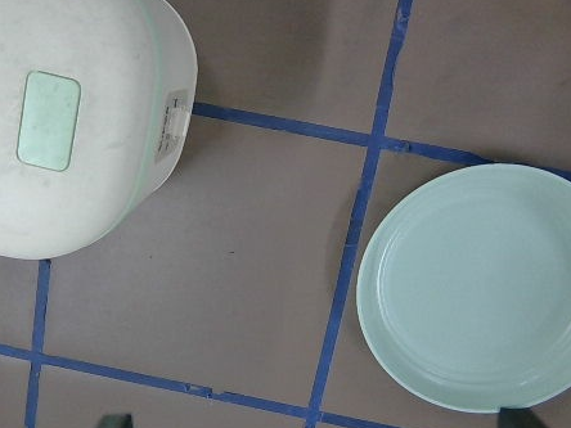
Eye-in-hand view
[request] distance camera point (x=77, y=206)
[reply] 295 millimeters
[request] distance camera point (x=561, y=61)
[reply] 435 millimeters
[request] distance camera point (x=103, y=312)
[reply] 506 millimeters
[request] distance camera point (x=10, y=130)
[reply] 282 millimeters
